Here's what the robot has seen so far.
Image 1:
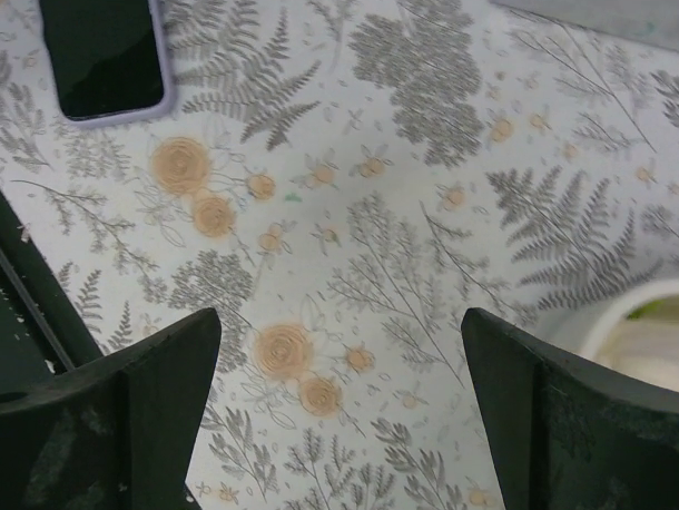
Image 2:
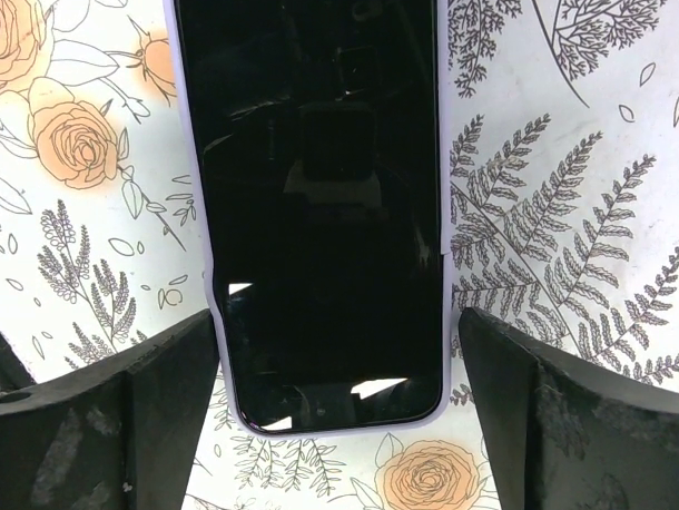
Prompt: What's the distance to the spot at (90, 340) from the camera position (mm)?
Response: Around 154 mm.

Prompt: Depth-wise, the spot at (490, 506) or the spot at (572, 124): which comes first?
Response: That would be the spot at (572, 124).

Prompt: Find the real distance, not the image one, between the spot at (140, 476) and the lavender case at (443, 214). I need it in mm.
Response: Somewhere around 103 mm.

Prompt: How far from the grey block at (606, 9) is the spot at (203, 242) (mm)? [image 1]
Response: That's roughly 316 mm.

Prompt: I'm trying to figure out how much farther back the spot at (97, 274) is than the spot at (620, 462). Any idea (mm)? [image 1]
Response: Around 237 mm deeper.

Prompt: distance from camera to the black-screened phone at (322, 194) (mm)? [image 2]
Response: 129 mm or so.

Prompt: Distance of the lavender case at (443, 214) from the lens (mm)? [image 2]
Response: Its depth is about 131 mm.

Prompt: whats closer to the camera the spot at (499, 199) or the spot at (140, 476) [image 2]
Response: It looks like the spot at (140, 476) is nearer.

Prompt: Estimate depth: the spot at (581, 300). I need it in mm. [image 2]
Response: About 150 mm from the camera.

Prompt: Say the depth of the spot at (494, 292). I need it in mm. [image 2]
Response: Roughly 150 mm.

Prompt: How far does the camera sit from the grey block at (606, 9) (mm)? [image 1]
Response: The camera is 293 mm from the grey block at (606, 9).

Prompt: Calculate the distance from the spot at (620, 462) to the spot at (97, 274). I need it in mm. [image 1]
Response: About 318 mm, straight-line.

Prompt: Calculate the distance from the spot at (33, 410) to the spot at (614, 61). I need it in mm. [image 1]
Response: The distance is about 383 mm.

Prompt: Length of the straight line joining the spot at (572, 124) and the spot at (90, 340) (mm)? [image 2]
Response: About 177 mm apart.

